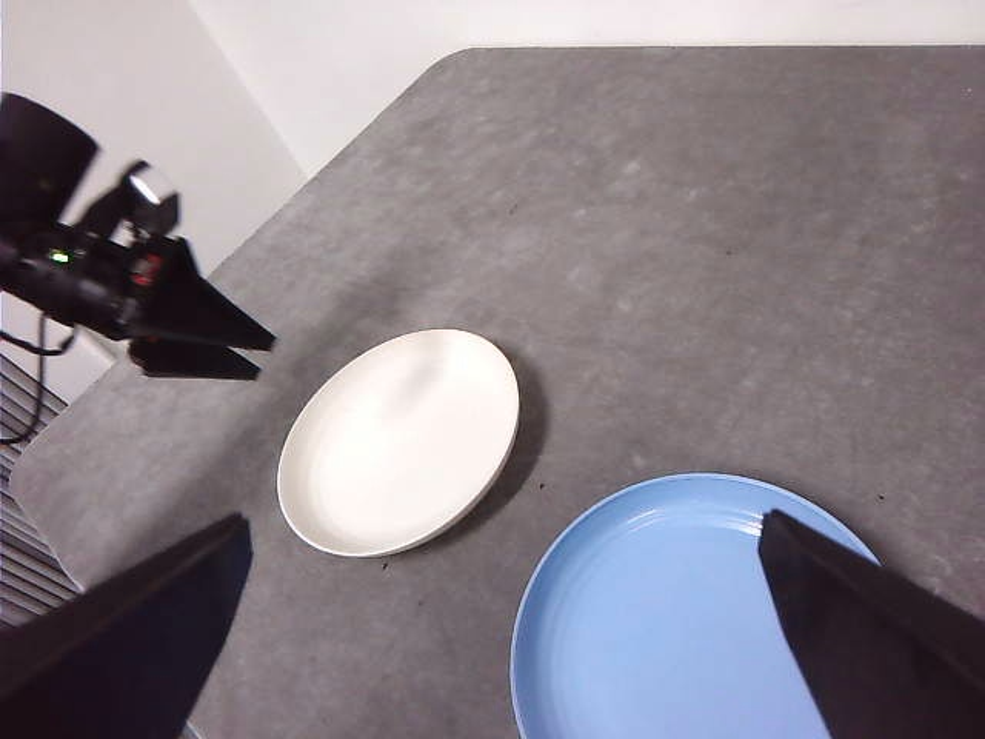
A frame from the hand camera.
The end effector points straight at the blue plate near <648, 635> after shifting 0.078 m right and 0.203 m down.
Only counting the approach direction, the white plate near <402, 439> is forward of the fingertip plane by 0.383 m.
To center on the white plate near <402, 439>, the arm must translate left.
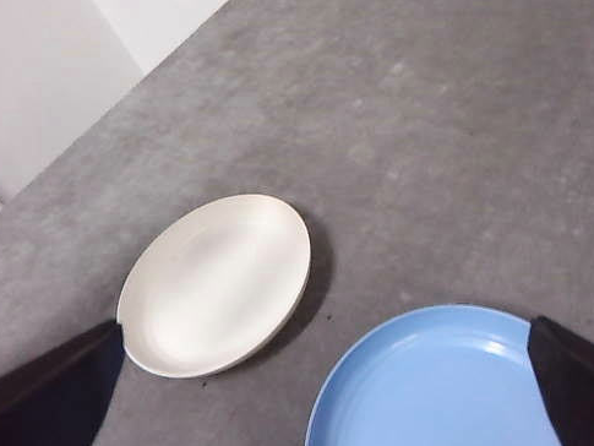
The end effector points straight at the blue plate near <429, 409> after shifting 0.073 m right and 0.206 m down.
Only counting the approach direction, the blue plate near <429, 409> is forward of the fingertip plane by 0.207 m.
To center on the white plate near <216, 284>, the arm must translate left.
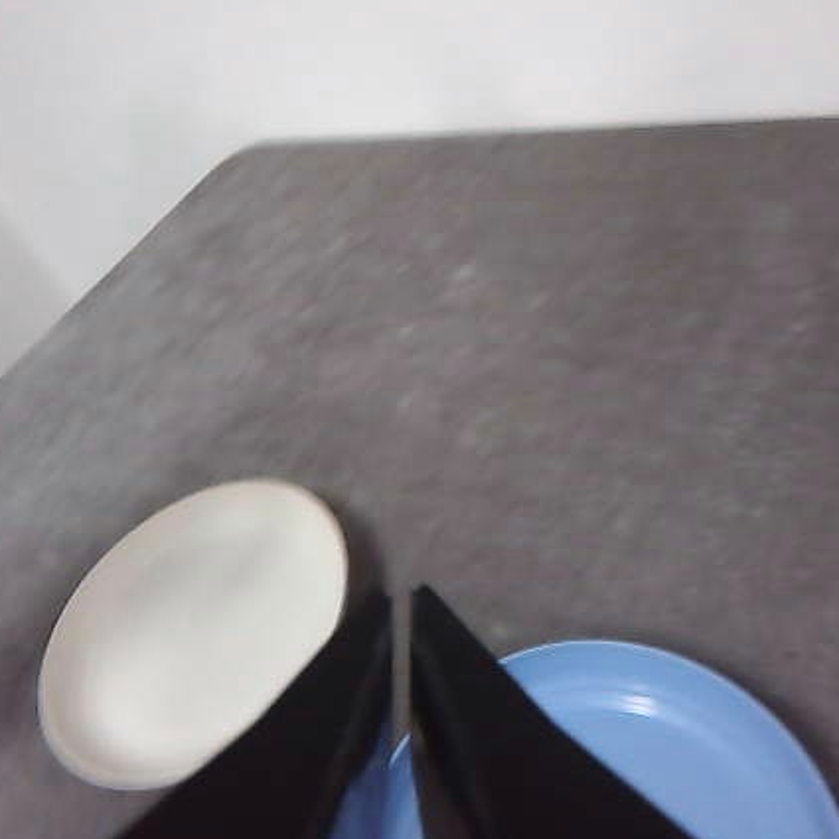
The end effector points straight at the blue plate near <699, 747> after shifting 0.131 m right and 0.208 m down.
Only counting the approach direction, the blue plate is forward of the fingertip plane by 0.204 m.
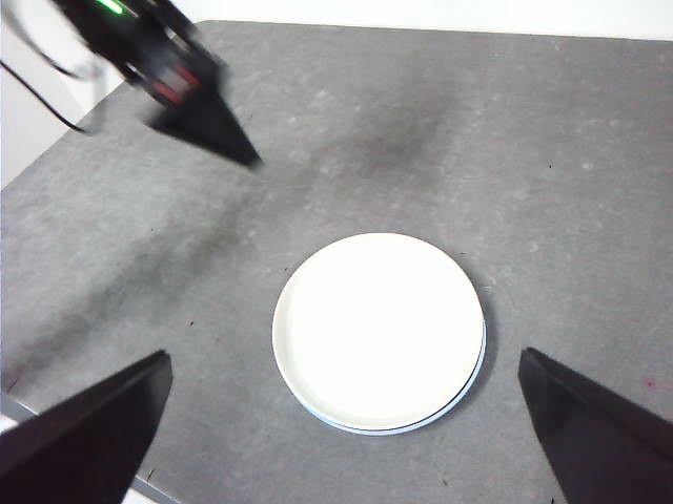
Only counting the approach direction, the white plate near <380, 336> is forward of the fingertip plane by 0.309 m.
